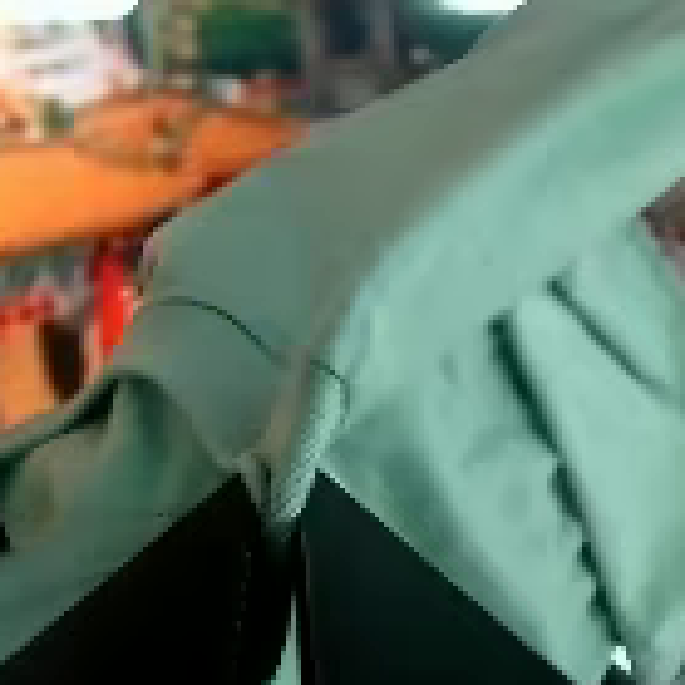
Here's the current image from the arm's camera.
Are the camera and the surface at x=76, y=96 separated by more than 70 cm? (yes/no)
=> no
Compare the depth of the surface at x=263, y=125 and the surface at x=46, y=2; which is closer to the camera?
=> the surface at x=46, y=2
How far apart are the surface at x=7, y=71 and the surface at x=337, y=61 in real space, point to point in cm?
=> approx. 14.5 cm
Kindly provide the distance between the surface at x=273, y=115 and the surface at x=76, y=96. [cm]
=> approx. 8.6 cm
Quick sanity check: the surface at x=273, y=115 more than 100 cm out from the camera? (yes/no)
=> no
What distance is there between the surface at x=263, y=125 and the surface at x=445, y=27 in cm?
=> approx. 11.0 cm
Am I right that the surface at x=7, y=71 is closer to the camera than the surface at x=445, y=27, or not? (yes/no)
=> yes
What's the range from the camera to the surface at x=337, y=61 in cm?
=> approx. 48.1 cm
